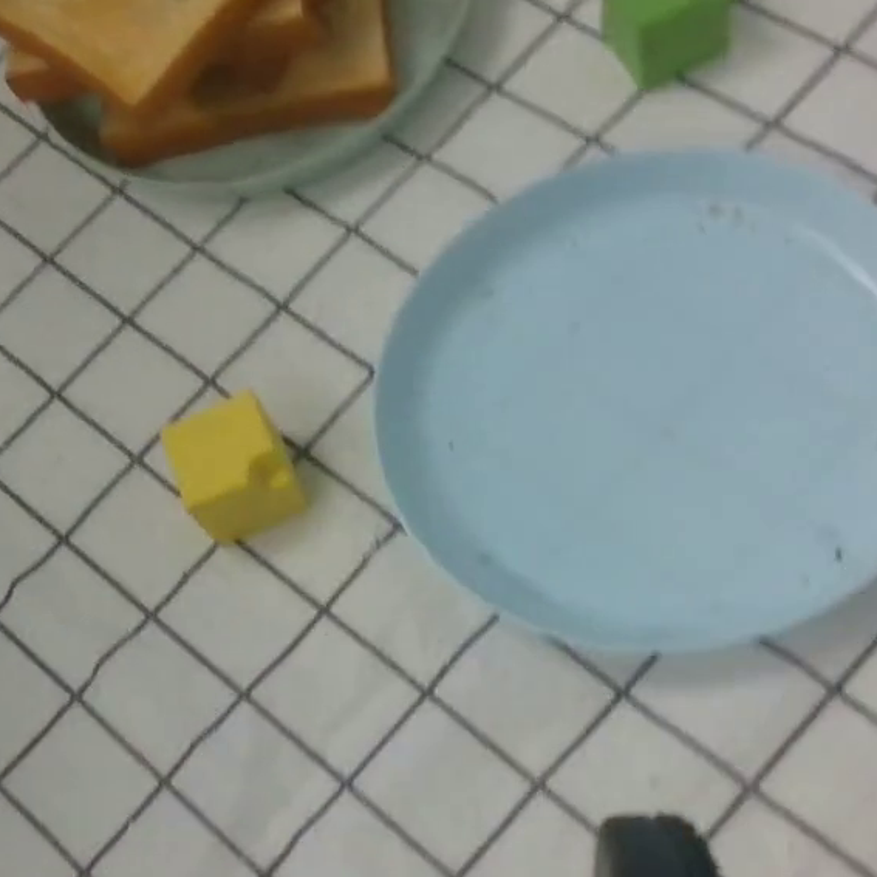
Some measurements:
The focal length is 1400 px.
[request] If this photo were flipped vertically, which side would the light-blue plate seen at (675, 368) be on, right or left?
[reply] right
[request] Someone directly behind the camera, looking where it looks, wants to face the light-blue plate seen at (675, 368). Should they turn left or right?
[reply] right
